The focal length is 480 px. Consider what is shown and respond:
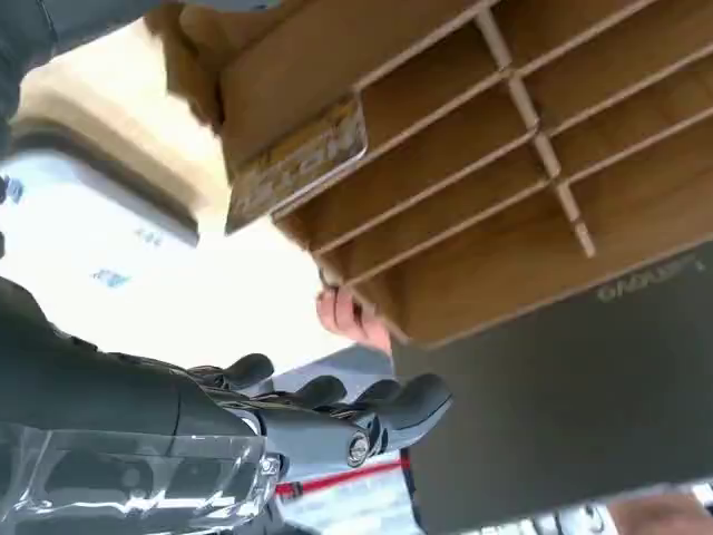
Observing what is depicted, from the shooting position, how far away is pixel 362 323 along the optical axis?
52.4 centimetres

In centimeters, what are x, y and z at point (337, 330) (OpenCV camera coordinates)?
(-2.2, 7.0, 53.8)

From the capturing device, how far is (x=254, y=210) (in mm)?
153

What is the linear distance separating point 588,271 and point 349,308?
301 mm

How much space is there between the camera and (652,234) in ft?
0.730

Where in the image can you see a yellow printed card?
[296, 162]

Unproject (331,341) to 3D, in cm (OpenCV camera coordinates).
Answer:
(-3.6, 10.3, 66.7)

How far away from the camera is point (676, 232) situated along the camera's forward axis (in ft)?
0.716

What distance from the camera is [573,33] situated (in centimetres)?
15.6

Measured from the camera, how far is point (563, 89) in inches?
7.07

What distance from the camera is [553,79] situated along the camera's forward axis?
0.598ft

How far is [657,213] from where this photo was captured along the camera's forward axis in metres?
0.224
